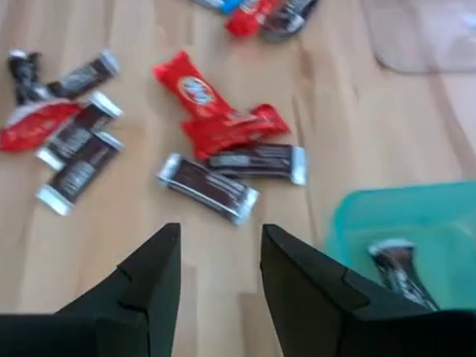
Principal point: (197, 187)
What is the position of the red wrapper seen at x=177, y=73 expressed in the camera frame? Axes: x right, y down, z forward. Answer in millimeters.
(-16, -99, 311)
